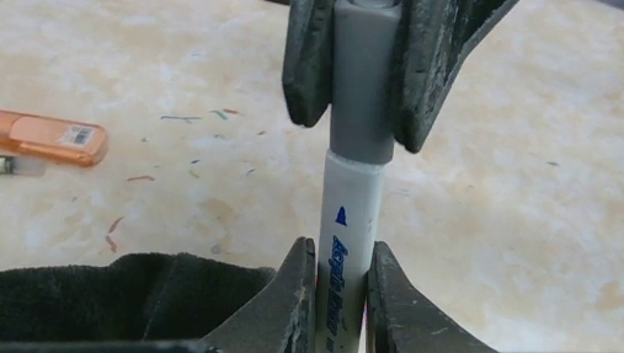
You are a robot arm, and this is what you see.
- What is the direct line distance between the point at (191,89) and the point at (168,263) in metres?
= 0.169
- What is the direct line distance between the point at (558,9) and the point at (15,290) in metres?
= 0.542
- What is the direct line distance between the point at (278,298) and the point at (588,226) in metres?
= 0.305
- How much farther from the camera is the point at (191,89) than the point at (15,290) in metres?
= 0.223
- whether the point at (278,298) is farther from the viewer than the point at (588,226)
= No.
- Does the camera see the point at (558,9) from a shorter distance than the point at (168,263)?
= No.
